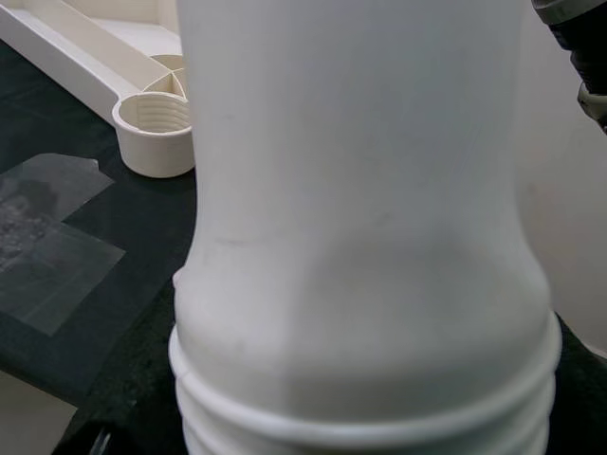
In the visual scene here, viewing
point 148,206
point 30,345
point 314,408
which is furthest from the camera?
point 148,206

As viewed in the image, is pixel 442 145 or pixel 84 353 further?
pixel 84 353

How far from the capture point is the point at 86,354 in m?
0.17

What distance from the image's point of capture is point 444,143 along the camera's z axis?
0.203 feet

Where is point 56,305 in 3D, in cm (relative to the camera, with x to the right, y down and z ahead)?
(-11.6, 3.9, 17.9)

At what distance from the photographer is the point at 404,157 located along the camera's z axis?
2.35 inches

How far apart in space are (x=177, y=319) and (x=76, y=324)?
138mm

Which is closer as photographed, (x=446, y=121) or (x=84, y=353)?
(x=446, y=121)

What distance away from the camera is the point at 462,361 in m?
0.06

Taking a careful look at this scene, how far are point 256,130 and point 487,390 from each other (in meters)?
0.05

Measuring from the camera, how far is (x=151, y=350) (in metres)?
0.06

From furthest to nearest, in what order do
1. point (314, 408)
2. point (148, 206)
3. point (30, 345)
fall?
point (148, 206) → point (30, 345) → point (314, 408)

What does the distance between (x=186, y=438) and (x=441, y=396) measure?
41 millimetres

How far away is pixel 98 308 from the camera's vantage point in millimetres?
182

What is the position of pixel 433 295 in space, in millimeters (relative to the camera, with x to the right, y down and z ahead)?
(20, 12, 61)

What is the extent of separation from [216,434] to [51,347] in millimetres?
147

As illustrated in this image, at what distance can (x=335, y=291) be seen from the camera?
0.06 metres

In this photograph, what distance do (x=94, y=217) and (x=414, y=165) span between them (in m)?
0.21

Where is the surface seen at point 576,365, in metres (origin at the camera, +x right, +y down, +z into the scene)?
(0.045, 0.024, 0.064)

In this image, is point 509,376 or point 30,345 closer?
point 509,376

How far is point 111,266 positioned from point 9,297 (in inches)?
1.71

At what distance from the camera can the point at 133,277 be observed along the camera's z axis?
7.75 inches

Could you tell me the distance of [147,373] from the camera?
0.06 meters
